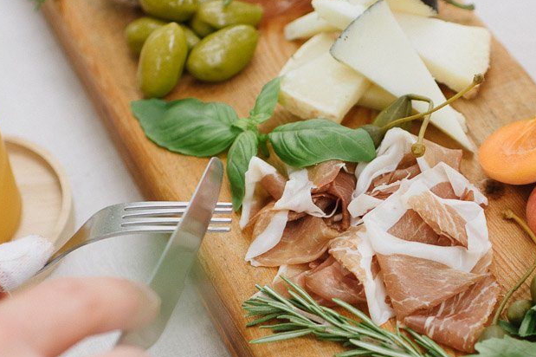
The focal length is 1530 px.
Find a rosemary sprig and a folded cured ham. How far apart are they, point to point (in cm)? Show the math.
Rosemary sprig: pixel (340, 332), depth ≈ 67.8 cm
Folded cured ham: pixel (381, 238), depth ≈ 68.8 cm
Gap across the image ≈ 4.5 cm
Depth gap = 68.8 − 67.8 = 1.0 cm
Total distance = √(gap across the image² + depth gap²) = √(4.5² + 1.0²) = 4.6 cm
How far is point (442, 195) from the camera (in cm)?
71.3
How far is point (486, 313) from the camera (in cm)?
67.4
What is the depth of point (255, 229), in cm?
72.5
